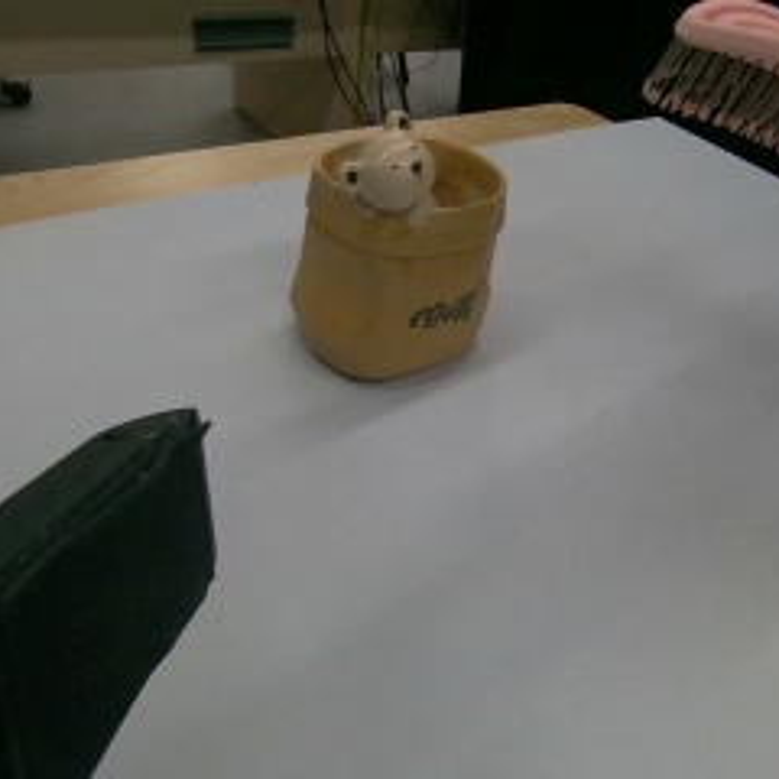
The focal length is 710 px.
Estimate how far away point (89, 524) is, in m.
0.066
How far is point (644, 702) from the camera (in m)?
0.207
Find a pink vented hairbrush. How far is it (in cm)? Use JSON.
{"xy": [757, 76], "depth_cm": 21.8}
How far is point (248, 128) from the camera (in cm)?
192.8
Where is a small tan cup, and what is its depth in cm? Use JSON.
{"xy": [391, 284], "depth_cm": 26.4}
